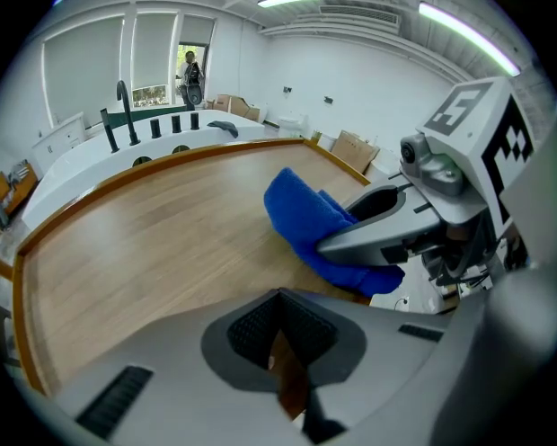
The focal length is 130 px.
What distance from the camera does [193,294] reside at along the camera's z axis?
0.090 meters

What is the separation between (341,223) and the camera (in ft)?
0.378

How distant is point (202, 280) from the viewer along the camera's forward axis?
9.9cm

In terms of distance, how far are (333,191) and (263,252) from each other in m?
0.179

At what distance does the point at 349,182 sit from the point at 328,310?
0.293 meters

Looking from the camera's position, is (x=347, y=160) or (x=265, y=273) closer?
(x=265, y=273)

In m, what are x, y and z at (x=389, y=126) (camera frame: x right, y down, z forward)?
(2.140, -1.863, 1.857)

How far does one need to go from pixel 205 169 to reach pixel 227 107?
2.948 meters

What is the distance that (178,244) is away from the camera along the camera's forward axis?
0.109 meters

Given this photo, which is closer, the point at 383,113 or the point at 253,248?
the point at 253,248

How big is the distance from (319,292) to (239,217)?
0.114 m

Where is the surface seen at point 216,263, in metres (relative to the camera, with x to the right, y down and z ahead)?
(-0.054, 0.036, 0.111)

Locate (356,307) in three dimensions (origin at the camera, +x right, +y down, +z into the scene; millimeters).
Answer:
(44, 47, 63)

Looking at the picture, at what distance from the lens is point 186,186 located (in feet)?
0.491

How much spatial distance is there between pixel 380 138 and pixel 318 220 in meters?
3.265

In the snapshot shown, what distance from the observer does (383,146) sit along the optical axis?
211.6 cm

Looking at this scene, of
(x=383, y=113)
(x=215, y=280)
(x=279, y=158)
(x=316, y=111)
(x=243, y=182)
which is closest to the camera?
(x=215, y=280)

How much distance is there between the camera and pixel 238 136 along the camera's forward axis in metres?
0.760

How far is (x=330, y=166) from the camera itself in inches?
11.97

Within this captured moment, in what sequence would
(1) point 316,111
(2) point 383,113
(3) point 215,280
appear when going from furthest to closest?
(1) point 316,111
(2) point 383,113
(3) point 215,280

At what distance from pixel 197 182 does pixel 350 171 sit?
13.28 inches

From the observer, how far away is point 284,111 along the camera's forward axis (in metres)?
2.968
